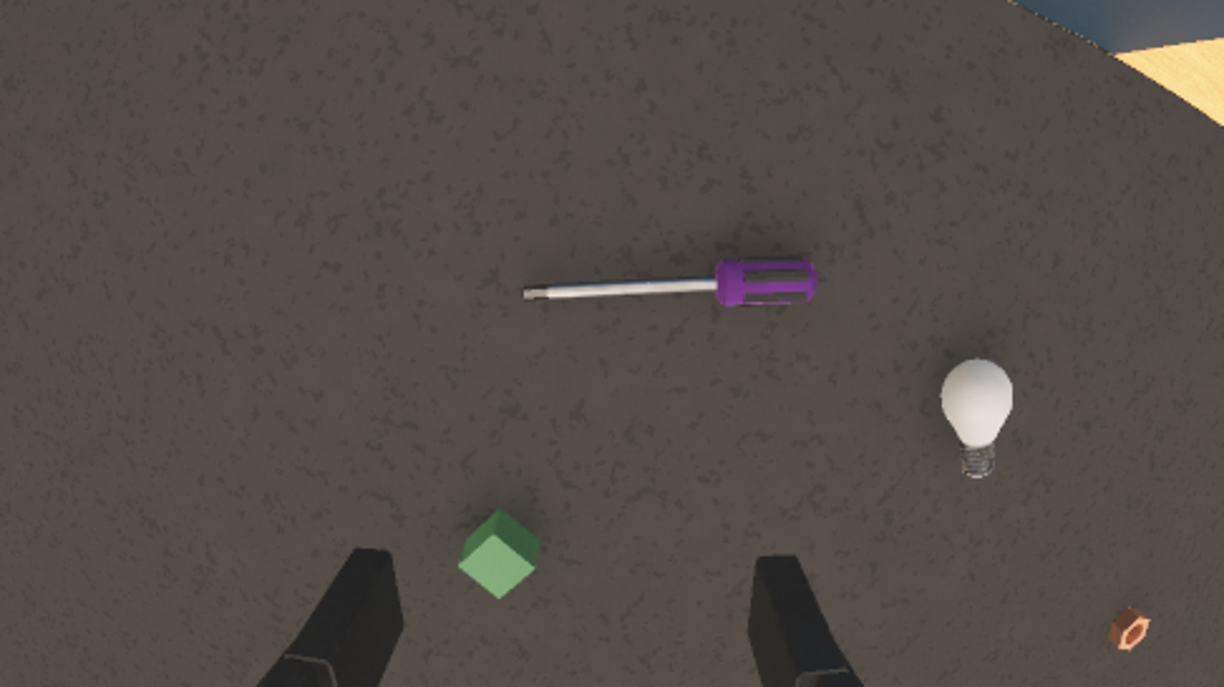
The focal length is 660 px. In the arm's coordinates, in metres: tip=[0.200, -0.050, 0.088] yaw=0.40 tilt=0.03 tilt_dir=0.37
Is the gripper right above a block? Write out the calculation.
Block: pixel (499, 554)
Spot straight below the gripper: (582, 414)
Error right in the image: about -0.036 m
Error up in the image: about -0.057 m
Image right, in the arm's axes = (cos(yaw), sin(yaw)) = (cos(0.40), sin(0.40)) = (0.921, 0.389)
Image up, in the arm's axes = (-sin(yaw), cos(yaw)) = (-0.389, 0.921)
Move = error right * image right + error up * image up = -0.036 * (0.921, 0.389) + (-0.057) * (-0.389, 0.921) = (-0.011, -0.067) m
Goal = tip + move = (0.200, -0.050) + (-0.011, -0.067) = (0.189, -0.117) m
Distance to move = sqrt((-0.011)^2 + (-0.067)^2) = 0.068 m
Lined up (within 0.02 m)? 0.068 >= 0.02, so no
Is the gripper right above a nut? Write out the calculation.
Nut: pixel (1129, 630)
Spot straight below the gripper: (582, 414)
Error right in the image: about 0.358 m
Error up in the image: about -0.164 m
Image right, in the arm's axes = (cos(yaw), sin(yaw)) = (cos(0.40), sin(0.40)) = (0.921, 0.389)
Image up, in the arm's axes = (-sin(yaw), cos(yaw)) = (-0.389, 0.921)
Move = error right * image right + error up * image up = 0.358 * (0.921, 0.389) + (-0.164) * (-0.389, 0.921) = (0.394, -0.012) m
Goal = tip + move = (0.200, -0.050) + (0.394, -0.012) = (0.594, -0.062) m
Distance to move = sqrt(0.394^2 + (-0.012)^2) = 0.394 m
Lined up (within 0.02 m)? 0.394 >= 0.02, so no
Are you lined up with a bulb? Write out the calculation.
Bulb: pixel (978, 411)
Spot straight below the gripper: (582, 414)
Error right in the image: about 0.170 m
Error up in the image: about 0.009 m
Image right, in the arm's axes = (cos(yaw), sin(yaw)) = (cos(0.40), sin(0.40)) = (0.921, 0.389)
Image up, in the arm's axes = (-sin(yaw), cos(yaw)) = (-0.389, 0.921)
Move = error right * image right + error up * image up = 0.170 * (0.921, 0.389) + 0.009 * (-0.389, 0.921) = (0.153, 0.074) m
Goal = tip + move = (0.200, -0.050) + (0.153, 0.074) = (0.353, 0.024) m
Distance to move = sqrt(0.153^2 + 0.074^2) = 0.170 m
Lined up (within 0.02 m)? 0.170 >= 0.02, so no
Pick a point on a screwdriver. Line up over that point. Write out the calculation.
Screwdriver: pixel (726, 280)
Spot straight below the gripper: (582, 414)
Error right in the image: about 0.057 m
Error up in the image: about 0.061 m
Image right, in the arm's axes = (cos(yaw), sin(yaw)) = (cos(0.40), sin(0.40)) = (0.921, 0.389)
Image up, in the arm's axes = (-sin(yaw), cos(yaw)) = (-0.389, 0.921)
Move = error right * image right + error up * image up = 0.057 * (0.921, 0.389) + 0.061 * (-0.389, 0.921) = (0.029, 0.078) m
Goal = tip + move = (0.200, -0.050) + (0.029, 0.078) = (0.229, 0.028) m
Distance to move = sqrt(0.029^2 + 0.078^2) = 0.083 m
Lined up to begin with (within 0.02 m)? 0.083 >= 0.02, so no
